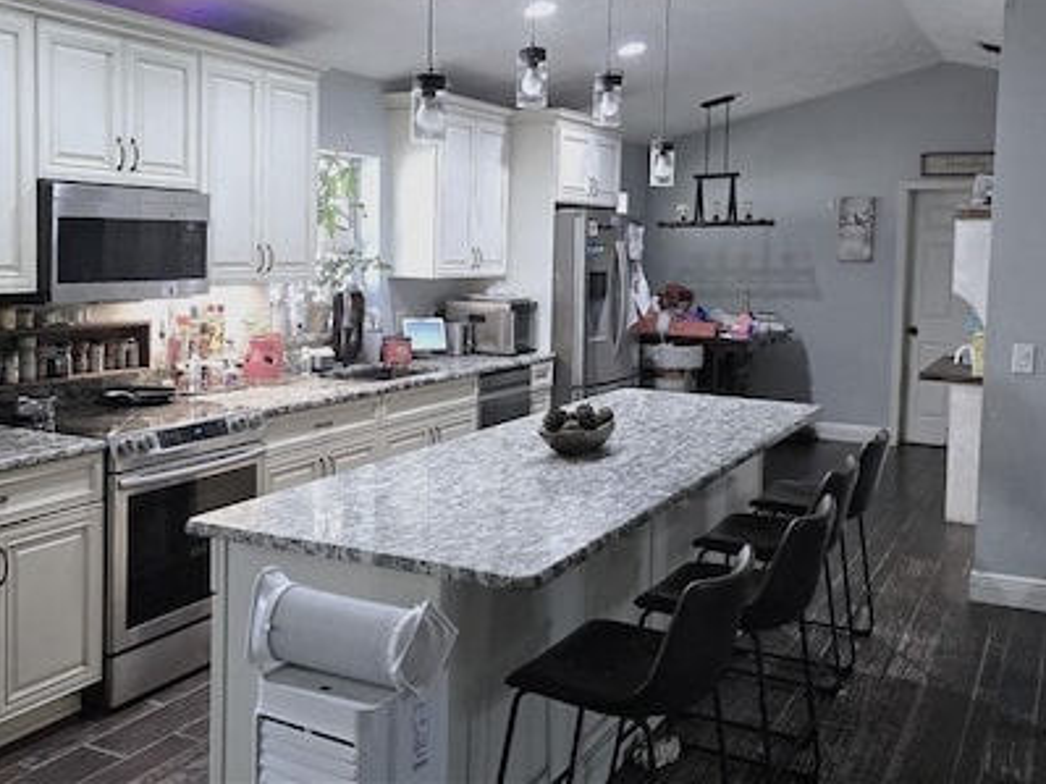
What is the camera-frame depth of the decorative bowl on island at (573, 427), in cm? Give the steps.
Opposite edges: (539, 430), (614, 430)
Actual size parallel to the image plane ≈ 22.3 cm
Apparent size = 614 − 539 = 75 px
Focal length ≈ 1110 px
Depth = focal length × actual size / apparent size = 1110 × 22.3 / 75 = 330.0 cm
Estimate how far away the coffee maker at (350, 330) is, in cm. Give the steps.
Opposite edges: (349, 286), (347, 365)
Actual size parallel to the image plane ≈ 39.1 cm
Apparent size = √((349 − 347)² + (365 − 286)²) = 79 px
Depth = focal length × actual size / apparent size = 1110 × 39.1 / 79 = 549.4 cm
